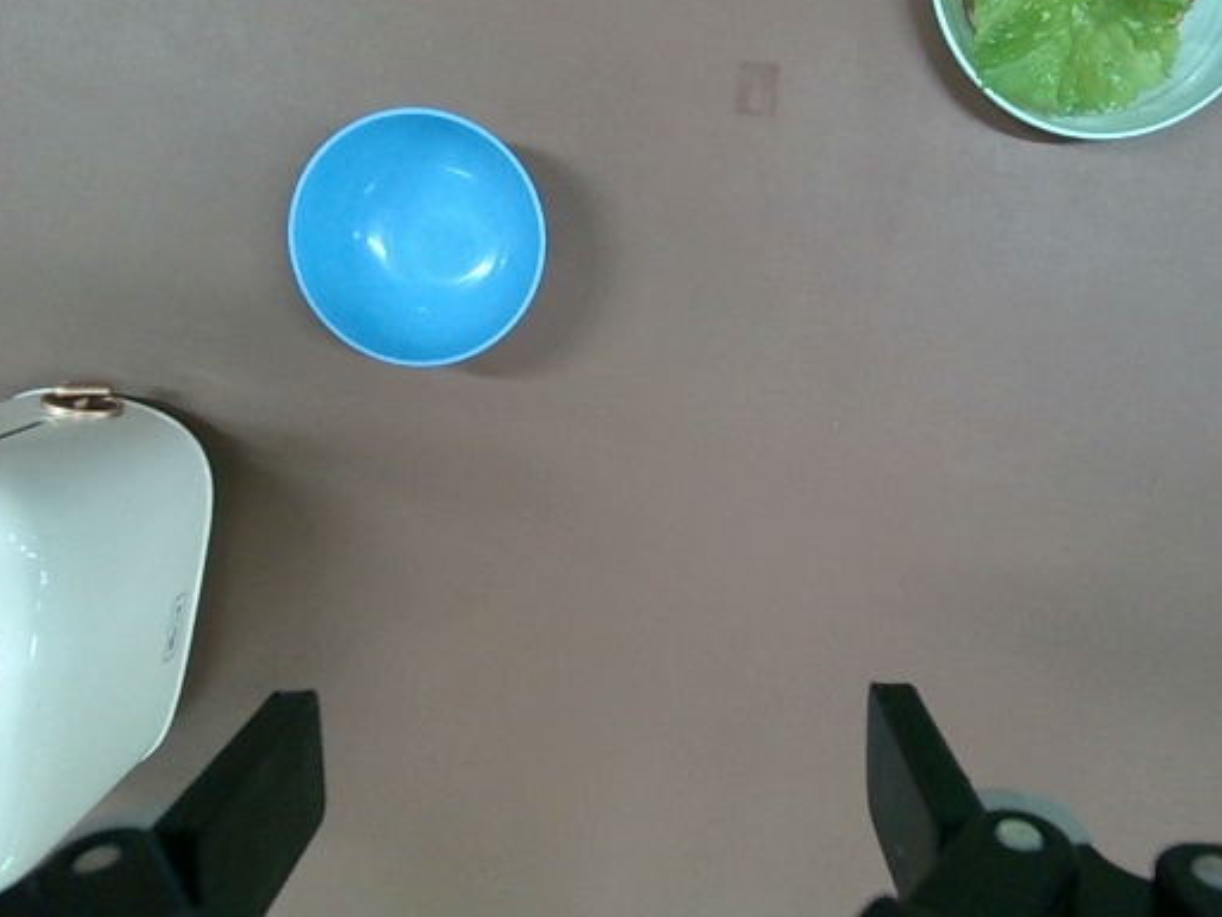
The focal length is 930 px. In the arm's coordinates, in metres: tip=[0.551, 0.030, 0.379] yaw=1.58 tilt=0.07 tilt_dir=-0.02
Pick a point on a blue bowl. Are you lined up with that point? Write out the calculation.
Blue bowl: at (415, 213)
Where the gripper would land: (642, 358)
Error right in the picture ≈ -0.128 m
Error up in the picture ≈ 0.087 m
Picture right, in the arm's axes = (cos(yaw), sin(yaw)) = (cos(1.58), sin(1.58)) = (-0.009, 1.000)
Picture up, in the arm's axes = (-sin(yaw), cos(yaw)) = (-1.000, -0.009)
Move = error right × picture right + error up × picture up = -0.128 × (-0.009, 1.000) + 0.087 × (-1.000, -0.009) = (-0.086, -0.129) m
New position = tip + move = (0.551, 0.030) + (-0.086, -0.129) = (0.465, -0.099) m
Length of the move = √((-0.086)² + (-0.129)²) = 0.155 m
Lined up (within 0.02 m)? 0.155 ≥ 0.02, so no
